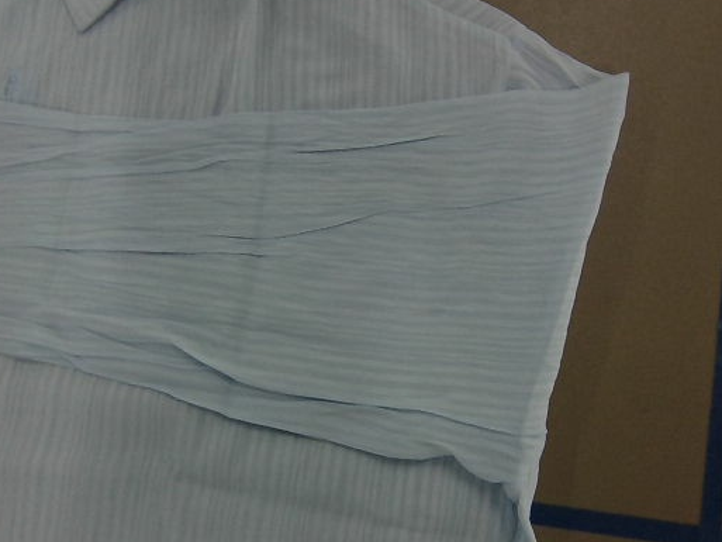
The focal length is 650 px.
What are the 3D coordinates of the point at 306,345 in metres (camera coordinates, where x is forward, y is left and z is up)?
(0.296, 0.025, -0.034)

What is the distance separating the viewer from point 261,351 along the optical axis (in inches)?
11.66

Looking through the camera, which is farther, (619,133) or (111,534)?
(619,133)

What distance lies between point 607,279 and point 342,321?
123 mm

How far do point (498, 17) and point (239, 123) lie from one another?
0.439 ft

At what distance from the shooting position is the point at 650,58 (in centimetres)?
31.3

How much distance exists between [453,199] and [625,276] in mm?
87

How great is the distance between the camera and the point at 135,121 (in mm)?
314

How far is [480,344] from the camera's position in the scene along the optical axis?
28.7 cm

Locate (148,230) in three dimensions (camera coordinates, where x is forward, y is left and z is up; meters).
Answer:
(0.306, 0.099, 0.019)

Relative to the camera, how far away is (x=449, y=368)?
287 mm

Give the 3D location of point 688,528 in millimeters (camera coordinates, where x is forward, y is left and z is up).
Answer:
(283, -145, -114)

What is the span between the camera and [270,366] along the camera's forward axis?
0.295 m

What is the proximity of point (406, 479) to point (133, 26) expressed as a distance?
0.824 feet

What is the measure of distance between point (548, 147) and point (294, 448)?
0.179m

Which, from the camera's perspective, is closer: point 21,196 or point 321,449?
point 321,449

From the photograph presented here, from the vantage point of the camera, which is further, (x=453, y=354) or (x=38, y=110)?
(x=38, y=110)

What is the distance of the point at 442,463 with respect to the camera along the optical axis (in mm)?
286

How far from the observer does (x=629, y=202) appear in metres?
0.303

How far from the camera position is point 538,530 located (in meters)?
0.285

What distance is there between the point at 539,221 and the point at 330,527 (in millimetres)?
165
